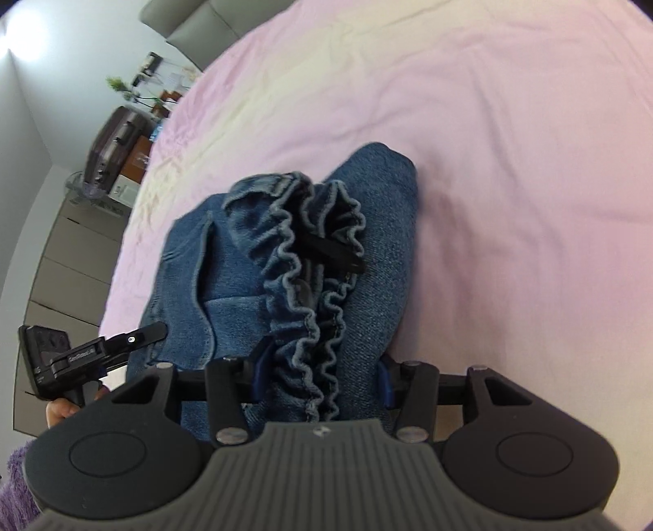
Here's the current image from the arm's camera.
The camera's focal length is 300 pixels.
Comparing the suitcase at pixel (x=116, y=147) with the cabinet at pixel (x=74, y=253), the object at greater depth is the cabinet.
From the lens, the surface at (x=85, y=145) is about 181.2cm away.
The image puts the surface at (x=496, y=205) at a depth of 11.6cm.
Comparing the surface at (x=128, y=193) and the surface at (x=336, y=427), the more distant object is the surface at (x=128, y=193).
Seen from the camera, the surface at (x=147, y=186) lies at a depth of 70.3cm.
